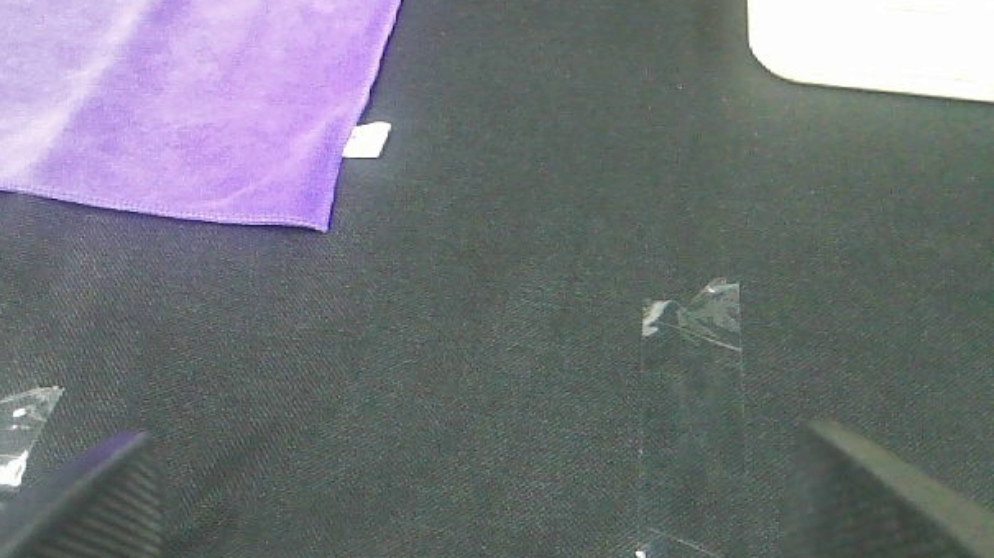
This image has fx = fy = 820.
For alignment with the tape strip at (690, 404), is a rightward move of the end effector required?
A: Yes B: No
A: Yes
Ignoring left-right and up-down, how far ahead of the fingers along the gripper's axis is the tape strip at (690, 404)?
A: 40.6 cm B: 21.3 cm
B: 21.3 cm
